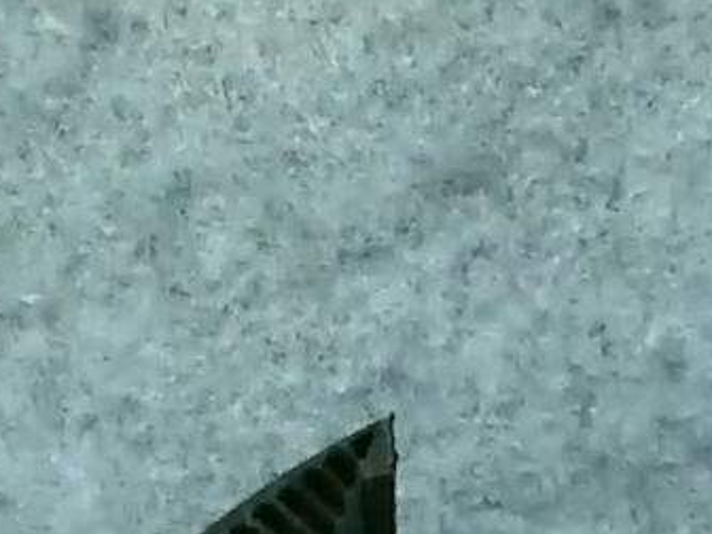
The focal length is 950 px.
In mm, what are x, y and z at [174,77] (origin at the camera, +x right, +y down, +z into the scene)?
(-27, -28, 148)

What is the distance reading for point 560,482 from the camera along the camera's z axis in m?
0.13

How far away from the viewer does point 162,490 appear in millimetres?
145

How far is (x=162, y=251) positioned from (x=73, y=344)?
21mm

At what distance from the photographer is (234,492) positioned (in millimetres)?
141

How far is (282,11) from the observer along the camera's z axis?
0.14 meters

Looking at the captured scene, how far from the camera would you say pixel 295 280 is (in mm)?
139

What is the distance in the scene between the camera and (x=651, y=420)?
0.401 ft

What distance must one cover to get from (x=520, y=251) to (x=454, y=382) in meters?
0.02

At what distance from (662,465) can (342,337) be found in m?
0.05

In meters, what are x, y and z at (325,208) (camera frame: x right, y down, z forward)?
(-0.004, -0.008, 0.139)

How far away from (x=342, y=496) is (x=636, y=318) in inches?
1.77

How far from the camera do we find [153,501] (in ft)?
0.48

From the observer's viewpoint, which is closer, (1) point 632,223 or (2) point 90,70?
(1) point 632,223

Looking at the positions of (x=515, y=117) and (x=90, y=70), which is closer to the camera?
(x=515, y=117)

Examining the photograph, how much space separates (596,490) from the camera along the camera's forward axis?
0.12 metres

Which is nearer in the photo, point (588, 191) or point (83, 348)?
point (588, 191)

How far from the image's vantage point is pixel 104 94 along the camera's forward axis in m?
0.15

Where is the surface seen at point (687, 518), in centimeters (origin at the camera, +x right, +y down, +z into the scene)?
(4.3, 3.3, 12.0)
